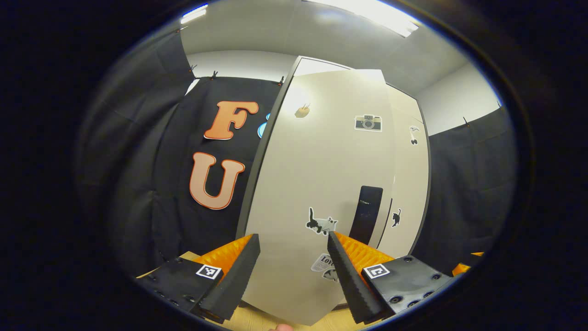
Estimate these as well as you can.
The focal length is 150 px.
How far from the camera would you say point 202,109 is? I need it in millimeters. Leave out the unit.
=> 776
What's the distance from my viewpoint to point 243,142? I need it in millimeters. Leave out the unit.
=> 804
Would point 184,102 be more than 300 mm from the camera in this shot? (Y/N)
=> Y
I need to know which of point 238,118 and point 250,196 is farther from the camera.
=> point 238,118
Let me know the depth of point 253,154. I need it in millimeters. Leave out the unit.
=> 807
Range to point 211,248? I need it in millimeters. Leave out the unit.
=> 707
